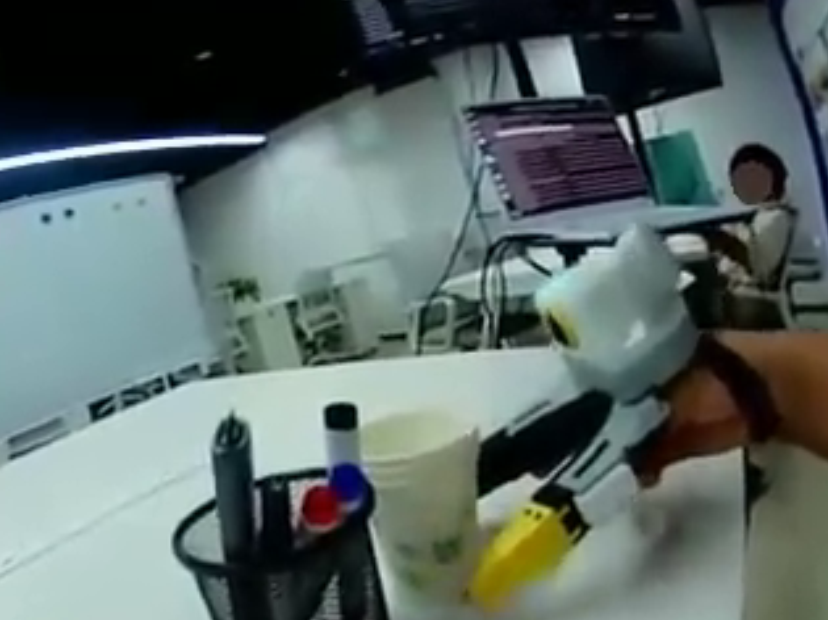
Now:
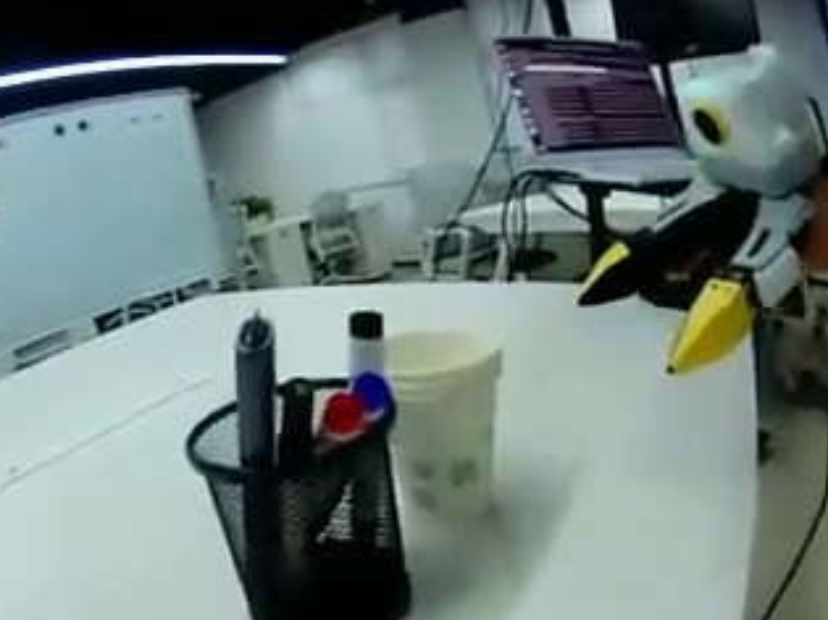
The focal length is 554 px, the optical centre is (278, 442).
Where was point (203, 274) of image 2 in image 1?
[193, 358]
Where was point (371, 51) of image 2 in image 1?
[348, 124]
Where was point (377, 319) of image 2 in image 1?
[350, 410]
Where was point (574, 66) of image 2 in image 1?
[542, 127]
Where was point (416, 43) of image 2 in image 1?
[391, 113]
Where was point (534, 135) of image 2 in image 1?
[507, 200]
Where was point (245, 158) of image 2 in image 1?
[230, 239]
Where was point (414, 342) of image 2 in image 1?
[389, 428]
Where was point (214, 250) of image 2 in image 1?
[202, 335]
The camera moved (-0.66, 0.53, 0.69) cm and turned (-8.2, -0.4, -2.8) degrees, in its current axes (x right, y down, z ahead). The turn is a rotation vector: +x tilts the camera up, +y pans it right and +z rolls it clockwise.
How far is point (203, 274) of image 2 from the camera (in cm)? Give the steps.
Match in image 1: (193, 358)
Lens distortion: small
With the camera's turn undone = (193, 358) rotated by (8.2, 0.4, 2.8) degrees = (201, 271)
Shift in y = 271 - 274 = -3 px, too small to triangulate
Depth by eye ≈ 156.5 cm
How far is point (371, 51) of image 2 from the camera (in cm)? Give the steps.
Match in image 1: (348, 124)
Lens distortion: too large to triangulate
Depth by eye ≈ 428.9 cm
